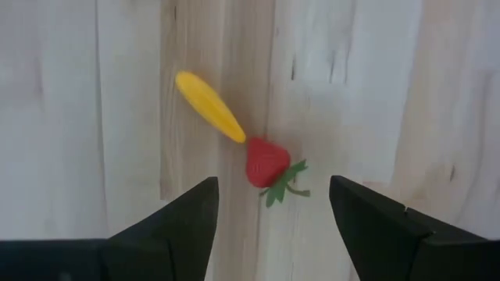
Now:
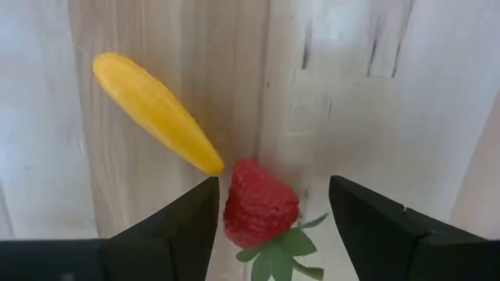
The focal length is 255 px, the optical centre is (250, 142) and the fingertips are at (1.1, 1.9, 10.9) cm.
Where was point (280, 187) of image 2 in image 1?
[279, 151]
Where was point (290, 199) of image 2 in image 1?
[285, 157]
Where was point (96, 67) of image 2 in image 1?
[177, 79]
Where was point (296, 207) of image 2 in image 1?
[289, 161]
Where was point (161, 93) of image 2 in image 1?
[213, 94]
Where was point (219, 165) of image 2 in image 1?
[244, 138]
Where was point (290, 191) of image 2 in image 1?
[285, 152]
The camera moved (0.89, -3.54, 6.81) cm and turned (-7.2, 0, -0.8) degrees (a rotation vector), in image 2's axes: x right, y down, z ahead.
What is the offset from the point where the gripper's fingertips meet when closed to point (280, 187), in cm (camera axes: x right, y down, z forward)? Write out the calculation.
Match in image 1: (279, 151)
Lens distortion: small
With the camera's turn undone = (279, 151) rotated by (7.2, 0, 0.8) degrees = (279, 119)
Shift in y = 119 - 187 = -68 px
Pixels from centre = 119 - 142 = -23 px
Depth = (focal length × move down - pixels from centre × move ahead) / shift = (255 × (-3.54) - (-23) × 6.81) / (-68) = (-902.7 - (-156.63)) / (-68) = -746.07 / (-68) = 11.0 cm
Right of the camera = (x - centre x) × depth / focal length = (280 - 250) × 11.0 / 255 = 1.3 cm
Down from the camera = (y - centre y) × depth / focal length = (187 - 142) × 11.0 / 255 = 1.9 cm
From the fingertips = (right, down, depth) - fingertips = (1.3, 1.9, 11.0) - (1.1, 1.9, 10.9) = (0.2, 0.0, 0.1) cm
Would closing now pinch that exact spot? yes
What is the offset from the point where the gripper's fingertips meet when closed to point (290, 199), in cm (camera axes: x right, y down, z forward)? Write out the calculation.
Match in image 1: (285, 157)
Lens distortion: small
With the camera's turn undone = (285, 157) rotated by (7.2, 0, 0.8) degrees = (285, 125)
Shift in y = 125 - 199 = -74 px
Pixels from centre = 125 - 142 = -17 px
Depth = (focal length × move down - pixels from centre × move ahead) / shift = (255 × (-3.54) - (-17) × 6.81) / (-74) = (-902.7 - (-115.77)) / (-74) = -786.93 / (-74) = 10.6 cm
Right of the camera = (x - centre x) × depth / focal length = (290 - 250) × 10.6 / 255 = 1.7 cm
Down from the camera = (y - centre y) × depth / focal length = (199 - 142) × 10.6 / 255 = 2.4 cm
From the fingertips = (right, down, depth) - fingertips = (1.7, 2.4, 10.6) - (1.1, 1.9, 10.9) = (0.6, 0.5, -0.3) cm
Would closing now pinch that exact spot? yes
